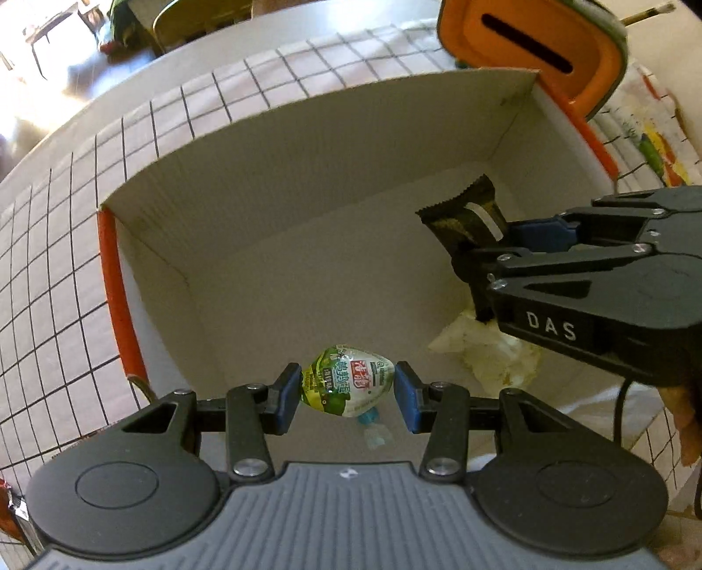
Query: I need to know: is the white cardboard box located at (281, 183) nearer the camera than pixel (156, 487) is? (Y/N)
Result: N
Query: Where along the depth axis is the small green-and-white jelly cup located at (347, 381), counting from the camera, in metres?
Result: roughly 0.139 metres
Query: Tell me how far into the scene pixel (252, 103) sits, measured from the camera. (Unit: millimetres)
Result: roughly 267 millimetres
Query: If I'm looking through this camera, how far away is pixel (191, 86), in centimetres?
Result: roughly 27.5 centimetres
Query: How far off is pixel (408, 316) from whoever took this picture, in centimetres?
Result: roughly 21.7 centimetres
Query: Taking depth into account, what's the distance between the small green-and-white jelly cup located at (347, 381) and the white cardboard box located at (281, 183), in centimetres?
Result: roughly 11.6 centimetres
